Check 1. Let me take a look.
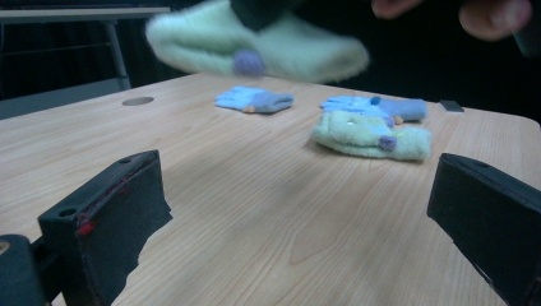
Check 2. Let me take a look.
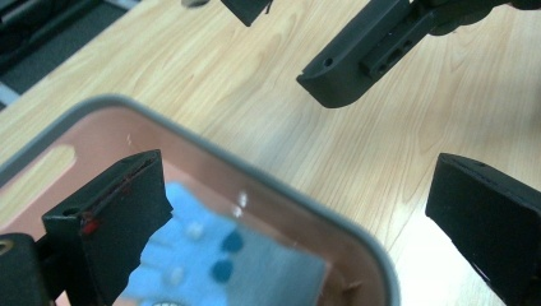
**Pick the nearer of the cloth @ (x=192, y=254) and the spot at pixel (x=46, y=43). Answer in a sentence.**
The nearer one is the cloth @ (x=192, y=254).

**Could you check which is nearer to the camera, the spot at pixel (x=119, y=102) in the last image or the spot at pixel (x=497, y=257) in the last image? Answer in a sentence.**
The closer one is the spot at pixel (x=497, y=257) in the last image.

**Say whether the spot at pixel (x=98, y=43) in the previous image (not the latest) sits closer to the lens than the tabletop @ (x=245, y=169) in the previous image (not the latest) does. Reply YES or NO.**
NO.

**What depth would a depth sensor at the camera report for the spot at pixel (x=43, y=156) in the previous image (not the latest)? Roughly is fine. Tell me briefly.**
Roughly 29 cm.

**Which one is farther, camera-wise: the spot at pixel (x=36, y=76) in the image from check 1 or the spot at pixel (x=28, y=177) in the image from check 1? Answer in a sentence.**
I'd go with the spot at pixel (x=36, y=76) in the image from check 1.

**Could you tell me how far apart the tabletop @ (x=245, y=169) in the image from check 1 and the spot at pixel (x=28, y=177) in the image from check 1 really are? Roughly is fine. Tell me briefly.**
Just about 20 cm.

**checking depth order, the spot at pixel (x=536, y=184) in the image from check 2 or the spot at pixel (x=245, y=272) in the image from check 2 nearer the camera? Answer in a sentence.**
It looks like the spot at pixel (x=245, y=272) in the image from check 2 is nearer.

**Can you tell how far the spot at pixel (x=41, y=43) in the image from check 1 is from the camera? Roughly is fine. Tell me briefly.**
Somewhere near 129 cm.

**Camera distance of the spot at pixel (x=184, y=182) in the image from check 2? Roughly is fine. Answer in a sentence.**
Its depth is about 28 cm.

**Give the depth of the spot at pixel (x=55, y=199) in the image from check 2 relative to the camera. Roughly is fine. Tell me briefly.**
Around 24 cm.

